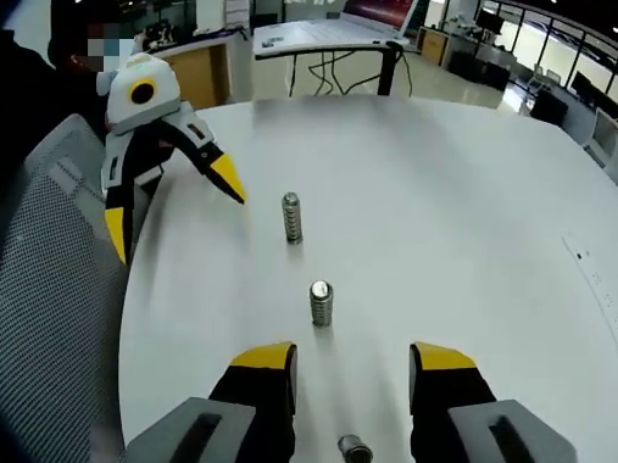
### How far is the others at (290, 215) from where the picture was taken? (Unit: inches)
Approx. 8.8 inches

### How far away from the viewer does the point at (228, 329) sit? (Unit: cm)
Approx. 20.0 centimeters

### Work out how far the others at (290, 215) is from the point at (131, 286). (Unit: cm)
Approx. 19.3 centimeters

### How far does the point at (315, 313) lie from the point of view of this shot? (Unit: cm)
Approx. 18.5 centimeters

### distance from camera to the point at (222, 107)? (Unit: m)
Approx. 0.493 meters

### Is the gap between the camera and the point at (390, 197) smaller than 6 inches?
Nope

